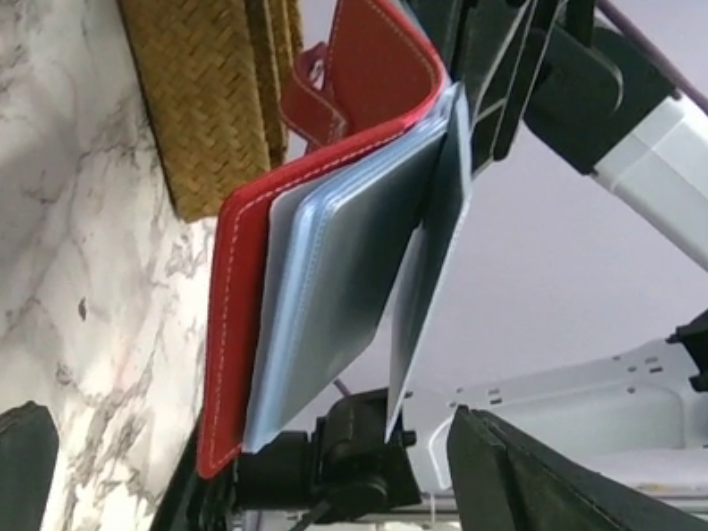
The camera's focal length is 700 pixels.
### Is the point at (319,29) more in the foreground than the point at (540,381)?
No.

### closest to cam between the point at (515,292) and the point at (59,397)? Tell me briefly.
Should be the point at (59,397).

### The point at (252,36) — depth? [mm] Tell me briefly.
It's 442 mm away.

